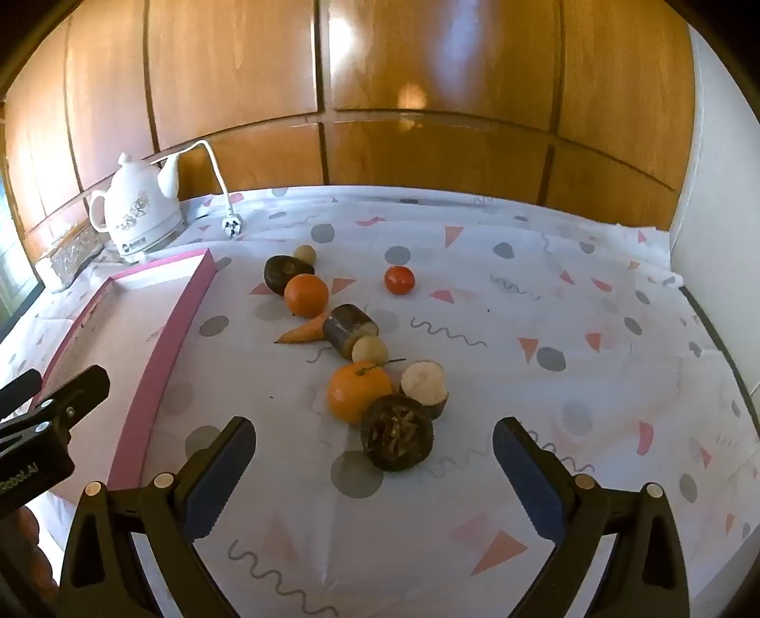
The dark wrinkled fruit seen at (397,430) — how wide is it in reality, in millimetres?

It's about 39 mm across.

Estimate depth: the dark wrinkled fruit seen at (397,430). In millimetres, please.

The dark wrinkled fruit seen at (397,430) sits about 148 mm away.

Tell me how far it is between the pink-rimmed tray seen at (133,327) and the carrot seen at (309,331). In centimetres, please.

Close to 21.9 cm.

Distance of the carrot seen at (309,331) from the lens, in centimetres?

Looks like 23.2 cm.

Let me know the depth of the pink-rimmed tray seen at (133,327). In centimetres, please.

The camera is 24.6 cm from the pink-rimmed tray seen at (133,327).

